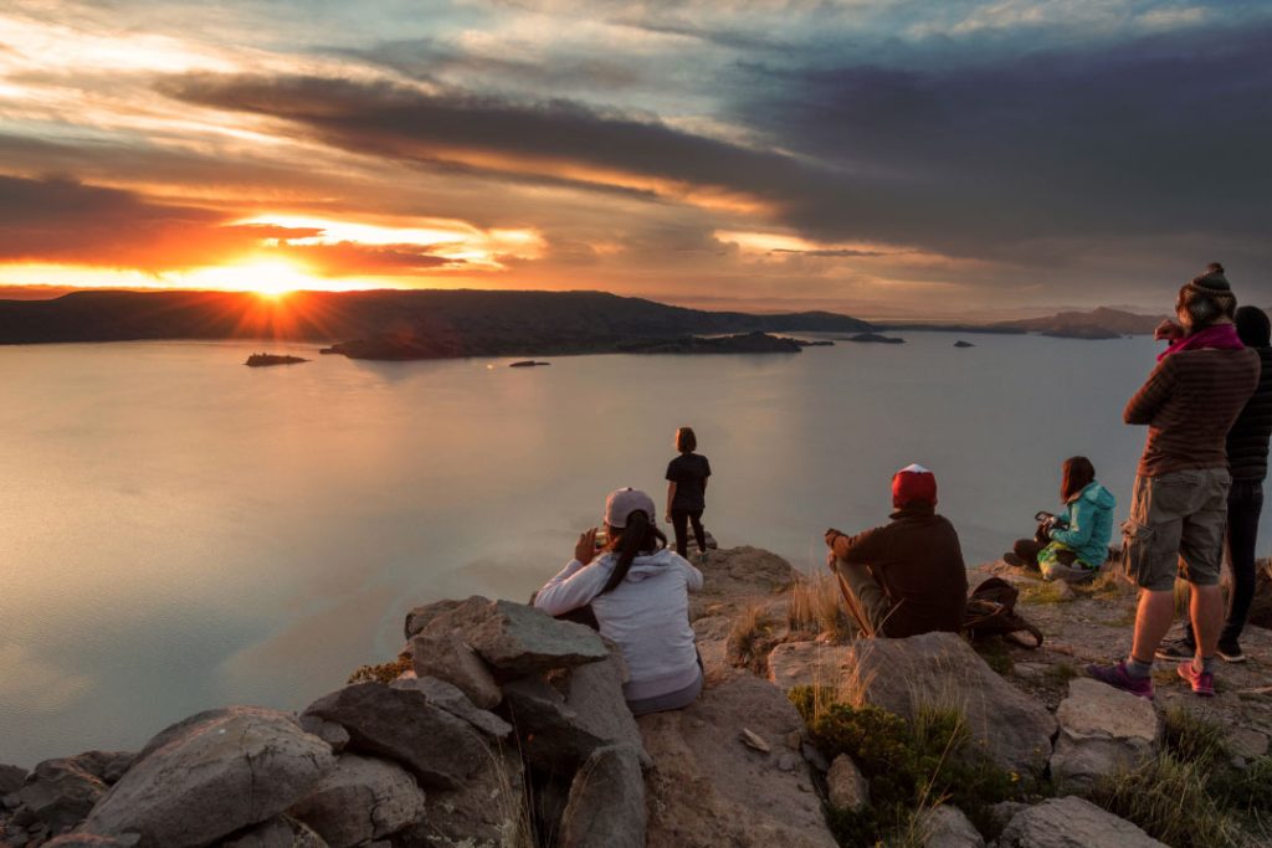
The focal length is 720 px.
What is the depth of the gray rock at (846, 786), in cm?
437.3
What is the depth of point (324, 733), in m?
3.43
